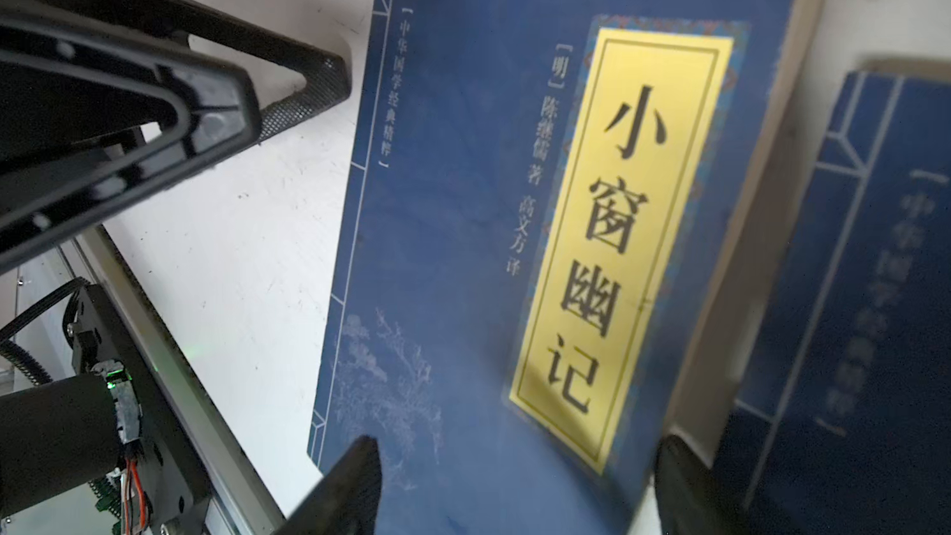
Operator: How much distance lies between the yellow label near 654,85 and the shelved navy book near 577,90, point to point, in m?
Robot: They're about 0.018 meters apart.
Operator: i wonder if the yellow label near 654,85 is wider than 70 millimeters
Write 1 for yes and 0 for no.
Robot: 0
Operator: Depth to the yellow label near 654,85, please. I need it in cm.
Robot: Maybe 9.0 centimeters.
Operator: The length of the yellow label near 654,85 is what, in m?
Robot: Probably 0.091 meters.
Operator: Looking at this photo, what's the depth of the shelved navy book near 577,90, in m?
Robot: It's about 0.100 meters away.
